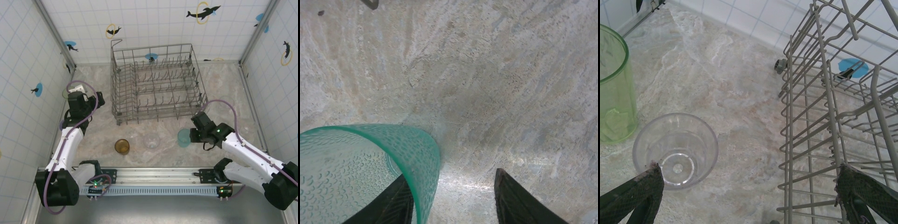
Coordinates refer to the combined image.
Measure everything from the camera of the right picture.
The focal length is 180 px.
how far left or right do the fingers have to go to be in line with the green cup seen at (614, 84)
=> 119 mm to the left
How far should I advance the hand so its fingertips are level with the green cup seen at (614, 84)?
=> roughly 82 mm
